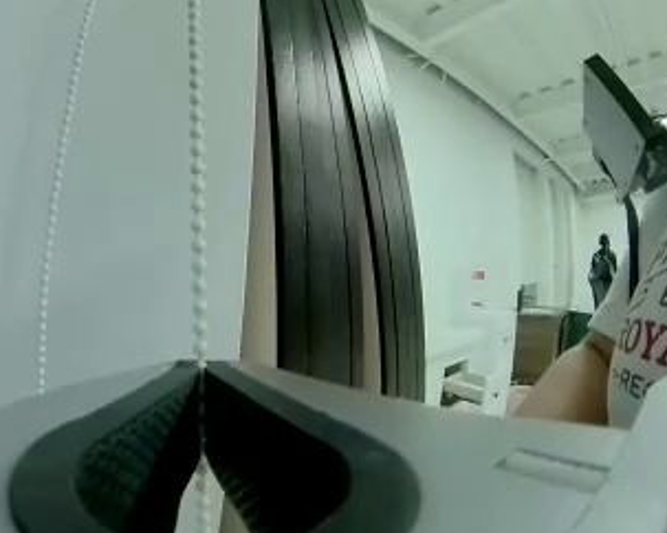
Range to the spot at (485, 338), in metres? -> 2.17
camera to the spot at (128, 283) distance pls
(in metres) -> 0.18
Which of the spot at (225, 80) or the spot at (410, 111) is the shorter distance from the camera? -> spot at (225, 80)
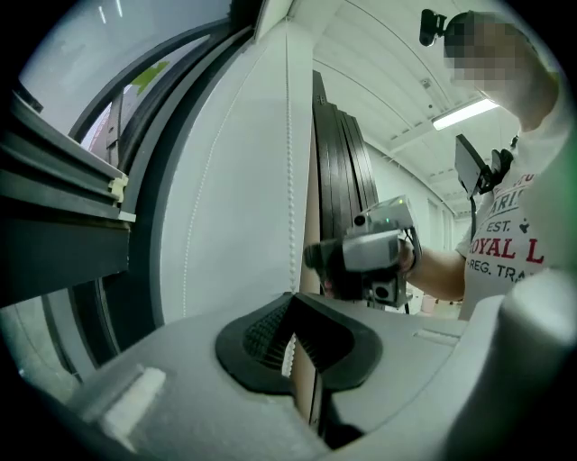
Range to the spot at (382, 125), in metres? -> 1.61
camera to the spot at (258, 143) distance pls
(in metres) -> 0.23
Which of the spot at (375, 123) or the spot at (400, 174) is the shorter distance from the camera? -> spot at (375, 123)
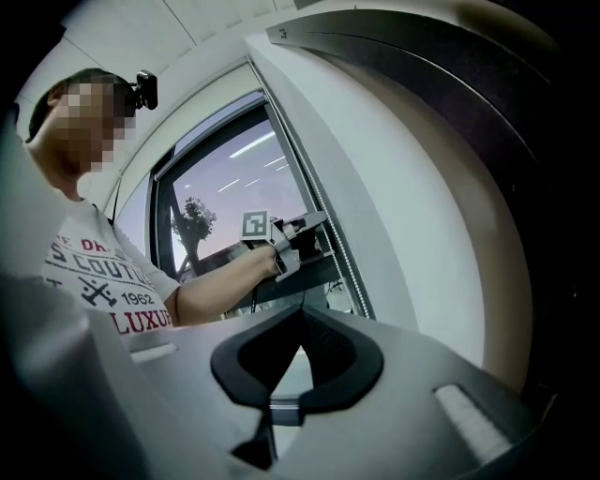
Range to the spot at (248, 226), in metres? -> 0.27
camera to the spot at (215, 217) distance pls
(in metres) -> 0.54
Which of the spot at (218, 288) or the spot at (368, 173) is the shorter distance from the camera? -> spot at (368, 173)
